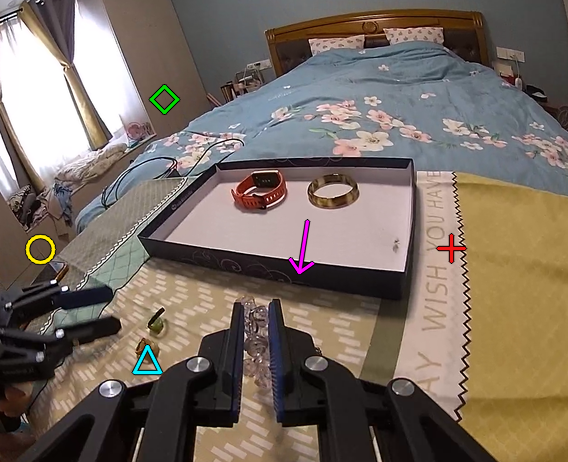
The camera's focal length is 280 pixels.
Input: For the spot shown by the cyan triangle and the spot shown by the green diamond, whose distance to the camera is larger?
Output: spot shown by the green diamond
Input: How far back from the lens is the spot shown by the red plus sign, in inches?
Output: 9.0
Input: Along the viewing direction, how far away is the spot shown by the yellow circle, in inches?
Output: 57.9
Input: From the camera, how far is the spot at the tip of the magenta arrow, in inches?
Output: 9.0
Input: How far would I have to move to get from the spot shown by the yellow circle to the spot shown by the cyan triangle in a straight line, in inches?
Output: 81.1
